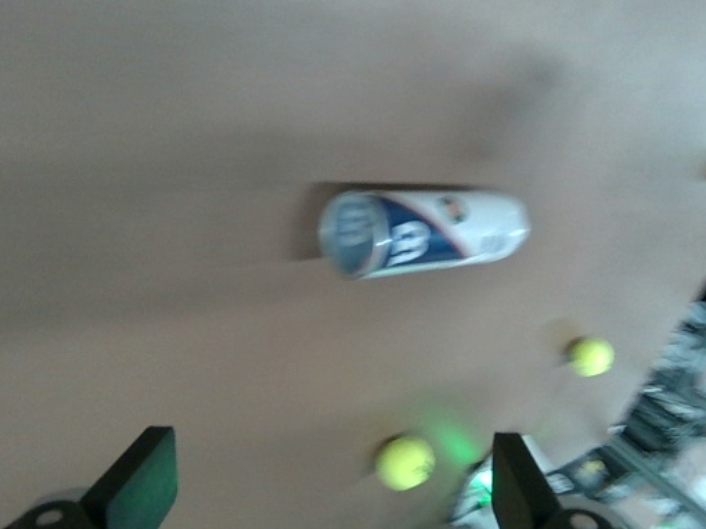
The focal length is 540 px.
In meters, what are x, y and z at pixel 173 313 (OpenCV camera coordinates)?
(-0.141, 0.039, 0.427)

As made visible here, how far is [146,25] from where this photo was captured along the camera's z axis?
31.3cm

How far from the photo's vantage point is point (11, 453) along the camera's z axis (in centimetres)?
40.4

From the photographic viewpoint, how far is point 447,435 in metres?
0.868

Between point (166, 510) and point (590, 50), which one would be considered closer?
point (166, 510)

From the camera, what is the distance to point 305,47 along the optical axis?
0.380 metres

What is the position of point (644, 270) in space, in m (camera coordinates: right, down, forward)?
(0.587, 0.013, 1.059)

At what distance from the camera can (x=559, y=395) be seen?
1.119 meters

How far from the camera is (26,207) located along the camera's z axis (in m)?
0.326

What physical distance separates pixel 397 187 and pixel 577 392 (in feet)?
2.920

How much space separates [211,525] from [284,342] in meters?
0.245

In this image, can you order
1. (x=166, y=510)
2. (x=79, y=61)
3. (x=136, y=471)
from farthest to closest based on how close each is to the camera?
(x=79, y=61) > (x=166, y=510) > (x=136, y=471)

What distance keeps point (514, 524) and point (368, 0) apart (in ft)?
1.215

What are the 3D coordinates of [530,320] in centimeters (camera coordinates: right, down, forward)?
(28.2, 8.9, 84.4)

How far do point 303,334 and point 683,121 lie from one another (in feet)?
2.323

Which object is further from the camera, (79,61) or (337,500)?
(337,500)

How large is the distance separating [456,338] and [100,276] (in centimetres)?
47.9

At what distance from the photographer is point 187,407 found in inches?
19.23

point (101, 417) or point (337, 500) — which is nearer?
point (101, 417)

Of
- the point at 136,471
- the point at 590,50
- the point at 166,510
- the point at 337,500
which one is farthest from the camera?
the point at 337,500

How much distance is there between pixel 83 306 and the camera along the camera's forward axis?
380 mm

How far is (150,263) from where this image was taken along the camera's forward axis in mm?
394

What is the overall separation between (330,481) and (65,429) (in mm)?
382
